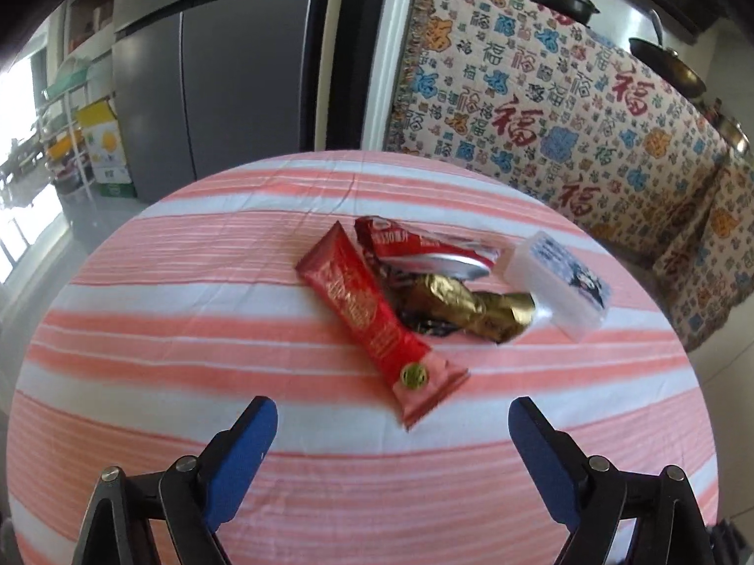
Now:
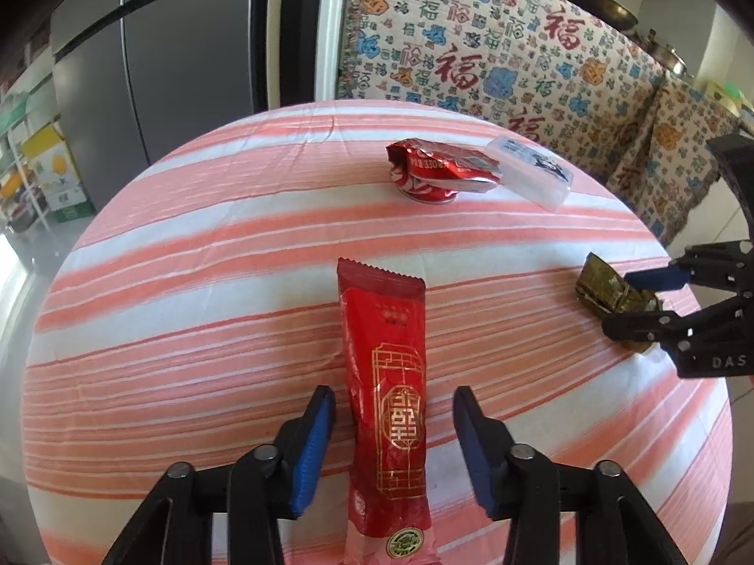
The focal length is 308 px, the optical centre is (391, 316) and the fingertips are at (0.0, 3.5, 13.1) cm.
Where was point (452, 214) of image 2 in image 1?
[447, 347]
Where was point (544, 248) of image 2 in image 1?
[552, 400]
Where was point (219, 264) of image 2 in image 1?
[176, 367]
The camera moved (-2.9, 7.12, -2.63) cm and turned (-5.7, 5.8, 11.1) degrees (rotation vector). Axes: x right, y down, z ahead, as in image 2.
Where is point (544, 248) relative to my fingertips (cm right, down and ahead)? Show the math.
In image 1: (552, 400)
Lens distortion: too large to triangulate
Depth ≈ 21.6 cm
Right of the camera ≈ 12.0 cm
Down from the camera ≈ -5.4 cm
From the fingertips = (right, down, depth) - fingertips = (12.0, -5.4, 21.6) - (0.0, 3.5, 13.1) = (12.0, -8.9, 8.5) cm
Between the fingers? no
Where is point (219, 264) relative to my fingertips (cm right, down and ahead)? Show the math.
In image 1: (176, 367)
Lens distortion: too large to triangulate
Depth ≈ 16.1 cm
Right of the camera ≈ -10.3 cm
Down from the camera ≈ -3.1 cm
From the fingertips = (right, down, depth) - fingertips = (-10.3, -3.1, 16.1) - (0.0, 3.5, 13.1) = (-10.3, -6.6, 3.0) cm
Between the fingers? no
